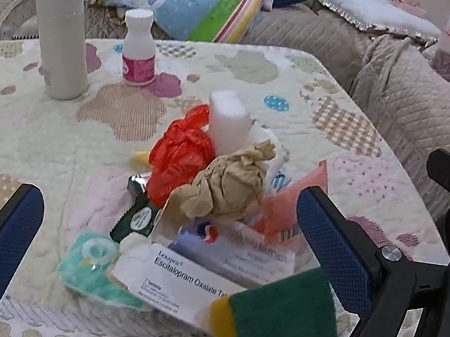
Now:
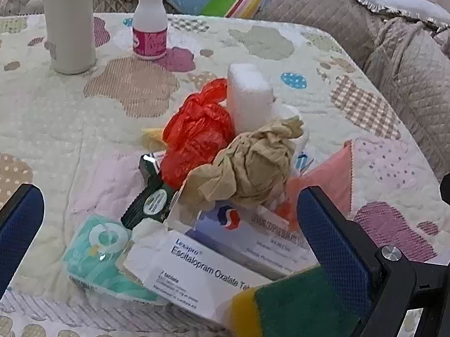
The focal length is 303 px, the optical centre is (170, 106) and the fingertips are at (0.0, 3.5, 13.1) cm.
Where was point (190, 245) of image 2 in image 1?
[172, 256]
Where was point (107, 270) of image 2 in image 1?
[98, 279]
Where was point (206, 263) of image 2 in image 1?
[186, 273]
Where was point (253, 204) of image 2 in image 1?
[230, 221]
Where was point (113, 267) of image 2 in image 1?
[104, 277]
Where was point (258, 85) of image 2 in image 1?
[236, 112]
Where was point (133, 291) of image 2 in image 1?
[121, 298]
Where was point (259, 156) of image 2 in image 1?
[233, 177]
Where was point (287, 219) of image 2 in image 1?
[263, 234]
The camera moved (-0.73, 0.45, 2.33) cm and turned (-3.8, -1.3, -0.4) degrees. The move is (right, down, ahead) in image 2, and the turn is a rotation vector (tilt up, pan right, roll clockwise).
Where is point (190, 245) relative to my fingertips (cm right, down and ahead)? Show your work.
Match in image 1: (172, 256)
Lens distortion: too large to triangulate
Depth ≈ 17.0 cm
Right of the camera ≈ 1.2 cm
Down from the camera ≈ 8.4 cm
Offset = (right, down, depth) − fingertips = (1.2, 8.4, 17.0) − (0.0, 3.5, 13.1) = (1.2, 4.9, 3.9) cm
Between the fingers? no
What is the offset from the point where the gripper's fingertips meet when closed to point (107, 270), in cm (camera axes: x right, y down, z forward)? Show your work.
Match in image 1: (98, 279)
Lens distortion: too large to triangulate
Depth ≈ 17.8 cm
Right of the camera ≈ -4.2 cm
Down from the camera ≈ 10.9 cm
Offset = (right, down, depth) − fingertips = (-4.2, 10.9, 17.8) − (0.0, 3.5, 13.1) = (-4.2, 7.4, 4.7) cm
Between the fingers? no
